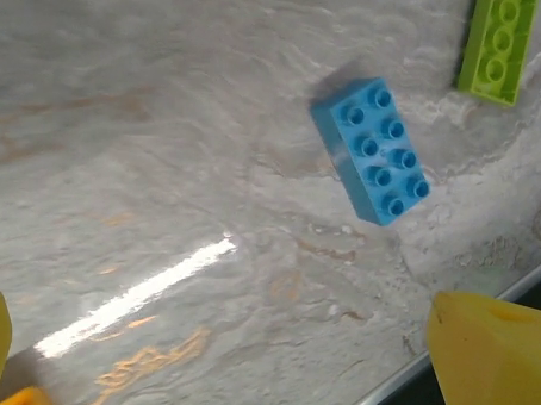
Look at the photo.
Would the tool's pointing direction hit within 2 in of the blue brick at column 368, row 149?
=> No
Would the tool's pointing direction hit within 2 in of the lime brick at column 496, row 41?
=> No
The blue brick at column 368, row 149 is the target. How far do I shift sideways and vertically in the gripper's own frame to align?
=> Right 6.9 cm, down 2.3 cm
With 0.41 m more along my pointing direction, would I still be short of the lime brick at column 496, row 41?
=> No
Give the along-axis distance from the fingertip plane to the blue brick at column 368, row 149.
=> 12.1 cm
